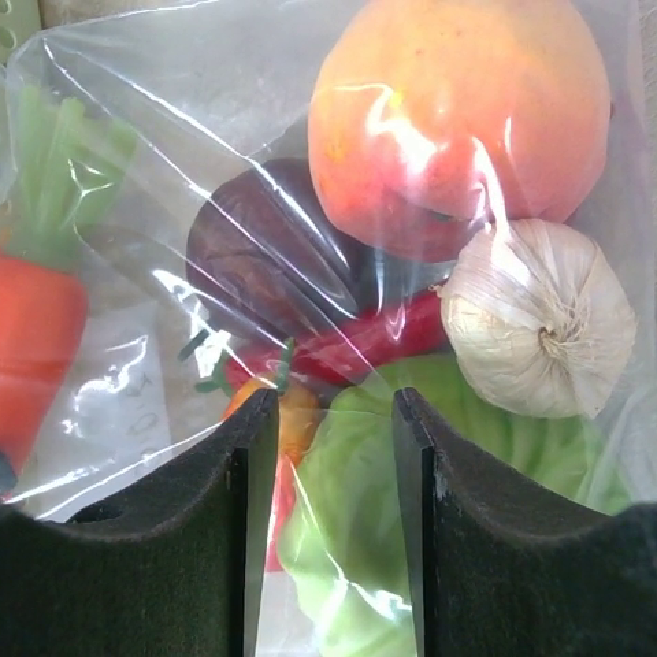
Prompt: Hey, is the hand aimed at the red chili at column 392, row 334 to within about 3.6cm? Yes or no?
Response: Yes.

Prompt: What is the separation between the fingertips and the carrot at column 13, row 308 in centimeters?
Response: 11.4

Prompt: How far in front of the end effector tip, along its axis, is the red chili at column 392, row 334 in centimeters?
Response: 2.3

